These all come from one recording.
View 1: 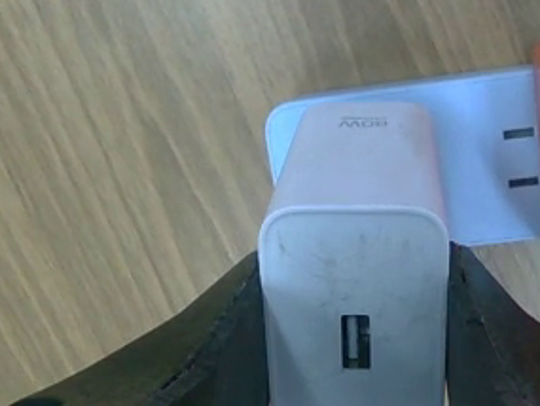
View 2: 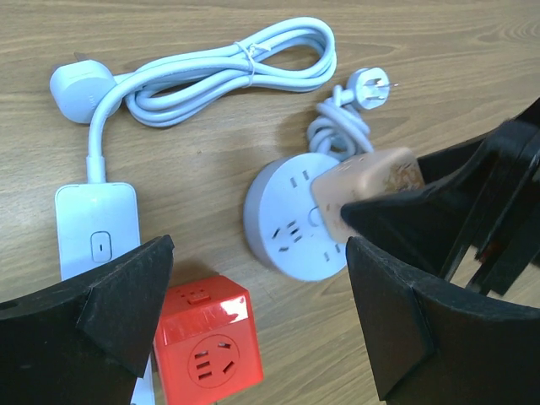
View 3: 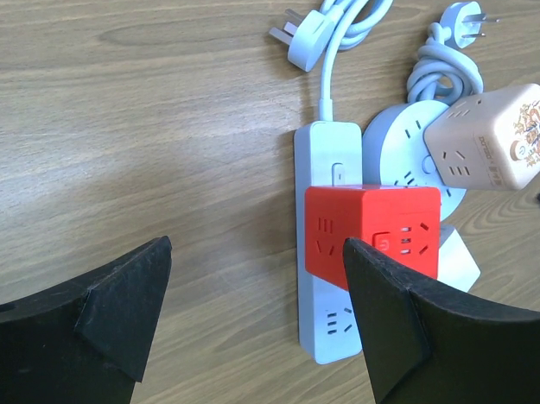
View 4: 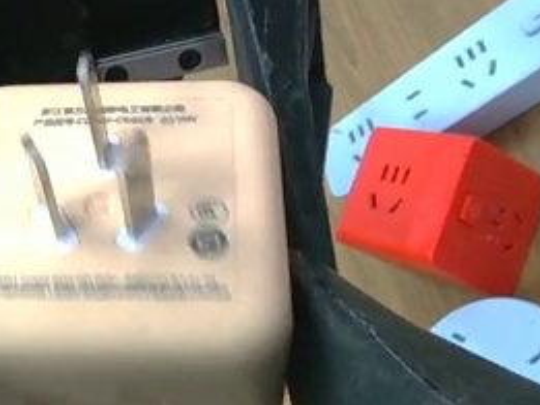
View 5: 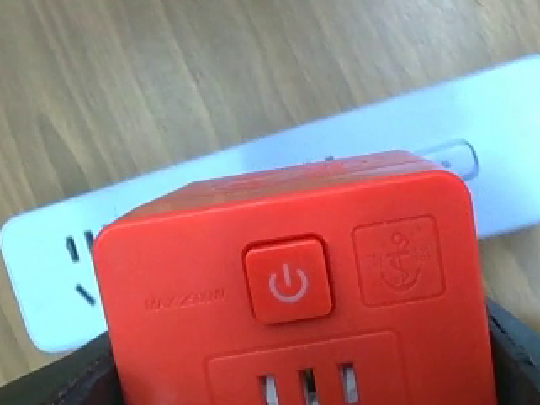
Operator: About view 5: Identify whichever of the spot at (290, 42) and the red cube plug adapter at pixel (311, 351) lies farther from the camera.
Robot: spot at (290, 42)
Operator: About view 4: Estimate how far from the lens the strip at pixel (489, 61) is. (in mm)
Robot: 401
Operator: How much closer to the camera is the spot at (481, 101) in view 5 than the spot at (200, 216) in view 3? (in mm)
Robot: 54
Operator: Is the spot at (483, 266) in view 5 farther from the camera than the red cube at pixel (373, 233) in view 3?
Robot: Yes.
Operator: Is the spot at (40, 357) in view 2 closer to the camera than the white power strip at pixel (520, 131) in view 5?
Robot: Yes.
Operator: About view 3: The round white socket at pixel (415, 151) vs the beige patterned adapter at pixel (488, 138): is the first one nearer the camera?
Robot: No.
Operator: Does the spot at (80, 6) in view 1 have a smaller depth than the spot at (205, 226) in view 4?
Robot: No.
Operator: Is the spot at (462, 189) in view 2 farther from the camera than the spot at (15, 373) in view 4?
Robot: Yes.
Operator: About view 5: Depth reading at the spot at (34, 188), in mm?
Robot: 240
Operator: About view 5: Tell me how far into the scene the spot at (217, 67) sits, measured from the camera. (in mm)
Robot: 221
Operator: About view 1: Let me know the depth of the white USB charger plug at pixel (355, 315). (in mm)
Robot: 127
